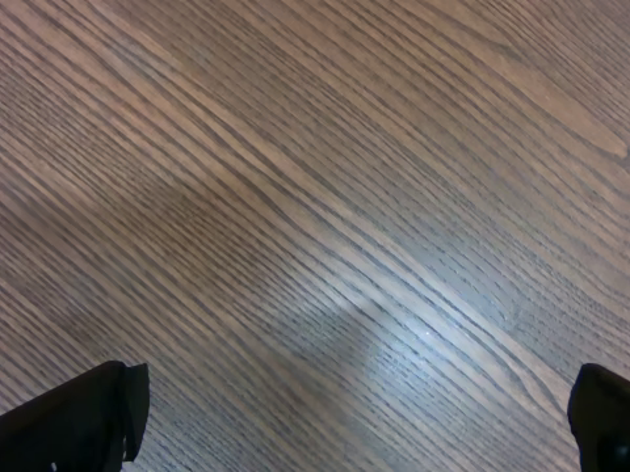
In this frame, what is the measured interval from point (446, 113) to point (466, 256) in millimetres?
71

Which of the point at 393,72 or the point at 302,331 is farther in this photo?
the point at 393,72

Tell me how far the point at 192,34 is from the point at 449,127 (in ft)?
0.418

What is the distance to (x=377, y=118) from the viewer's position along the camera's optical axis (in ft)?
0.658

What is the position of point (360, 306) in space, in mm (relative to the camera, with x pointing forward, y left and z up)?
(185, -20, -31)

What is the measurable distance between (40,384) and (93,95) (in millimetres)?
119

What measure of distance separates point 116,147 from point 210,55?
0.192 feet

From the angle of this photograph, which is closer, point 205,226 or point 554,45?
point 205,226

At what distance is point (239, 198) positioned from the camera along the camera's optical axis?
0.187 meters

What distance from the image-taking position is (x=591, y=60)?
220mm

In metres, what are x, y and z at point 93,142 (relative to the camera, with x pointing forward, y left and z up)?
(0.185, 0.093, 0.039)

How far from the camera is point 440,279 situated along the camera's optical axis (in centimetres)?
19.1

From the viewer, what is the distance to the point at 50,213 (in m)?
0.178

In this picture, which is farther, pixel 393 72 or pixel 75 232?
pixel 393 72

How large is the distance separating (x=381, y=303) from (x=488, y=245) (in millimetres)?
59

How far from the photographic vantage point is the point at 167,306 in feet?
0.582

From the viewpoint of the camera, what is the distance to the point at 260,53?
0.654ft

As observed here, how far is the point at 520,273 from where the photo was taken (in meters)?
0.196

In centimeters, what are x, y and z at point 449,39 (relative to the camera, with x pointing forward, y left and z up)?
(21.2, -6.8, 10.0)

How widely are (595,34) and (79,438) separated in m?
0.285

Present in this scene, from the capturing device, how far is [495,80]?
0.211 meters
